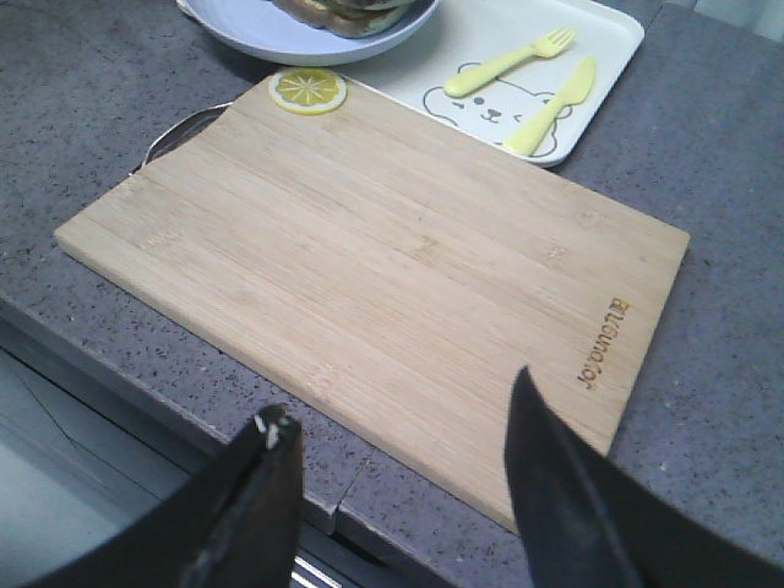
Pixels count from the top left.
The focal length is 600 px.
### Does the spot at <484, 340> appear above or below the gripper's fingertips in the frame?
above

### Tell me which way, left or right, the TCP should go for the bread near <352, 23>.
left

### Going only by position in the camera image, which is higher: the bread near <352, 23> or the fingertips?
the bread near <352, 23>

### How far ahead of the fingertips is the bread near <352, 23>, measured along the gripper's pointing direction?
435 millimetres

